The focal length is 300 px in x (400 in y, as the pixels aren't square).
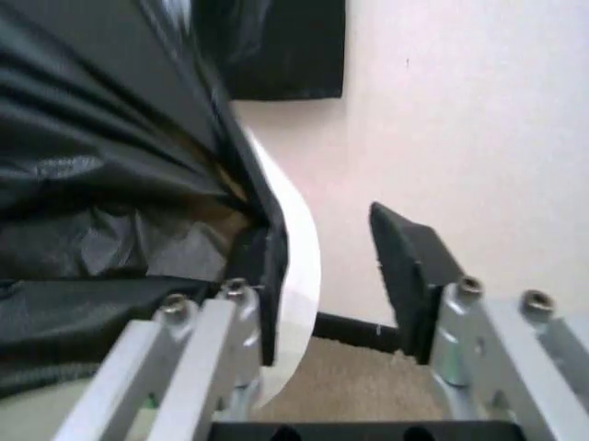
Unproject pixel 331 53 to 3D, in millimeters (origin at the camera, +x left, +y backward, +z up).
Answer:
(-55, -394, 169)

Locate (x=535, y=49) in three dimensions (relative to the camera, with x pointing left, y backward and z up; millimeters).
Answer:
(-288, -345, 154)

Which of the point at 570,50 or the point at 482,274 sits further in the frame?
the point at 482,274

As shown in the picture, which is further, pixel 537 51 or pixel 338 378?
pixel 338 378

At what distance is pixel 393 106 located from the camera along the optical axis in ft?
1.374

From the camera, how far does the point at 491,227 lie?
0.444 m

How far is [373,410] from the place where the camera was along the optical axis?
548 mm

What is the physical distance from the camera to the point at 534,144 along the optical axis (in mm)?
384

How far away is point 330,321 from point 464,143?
355 millimetres

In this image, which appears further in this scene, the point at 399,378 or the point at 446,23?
the point at 399,378

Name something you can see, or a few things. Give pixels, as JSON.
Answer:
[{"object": "trash bin", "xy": [299, 276]}]

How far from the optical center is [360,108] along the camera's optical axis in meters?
0.435

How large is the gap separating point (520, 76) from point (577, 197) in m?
0.153

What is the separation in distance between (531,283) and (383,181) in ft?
0.851

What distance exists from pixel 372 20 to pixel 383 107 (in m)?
0.087

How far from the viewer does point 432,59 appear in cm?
38.1

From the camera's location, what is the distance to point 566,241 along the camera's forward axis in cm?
41.9

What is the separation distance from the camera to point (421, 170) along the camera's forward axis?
0.443 metres
